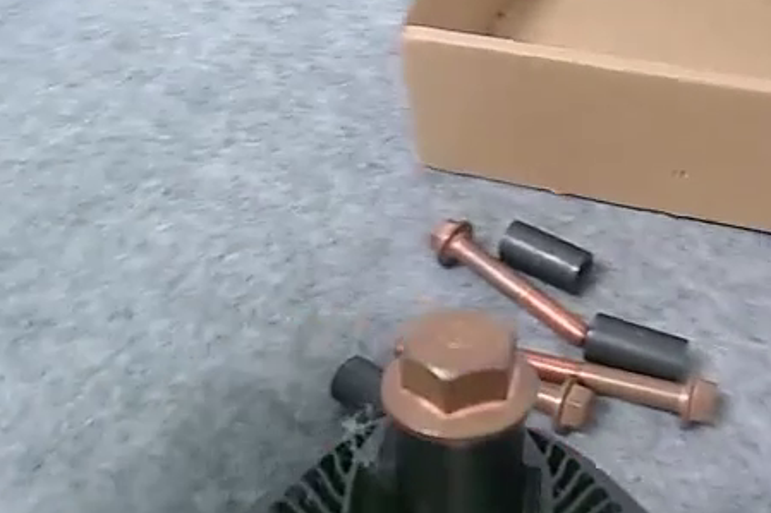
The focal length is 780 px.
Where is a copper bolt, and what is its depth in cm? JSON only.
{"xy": [454, 239], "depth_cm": 30.3}
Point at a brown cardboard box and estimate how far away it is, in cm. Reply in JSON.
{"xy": [594, 4], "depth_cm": 42.0}
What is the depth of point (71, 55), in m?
0.407
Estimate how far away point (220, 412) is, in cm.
27.5
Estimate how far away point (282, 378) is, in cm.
28.3
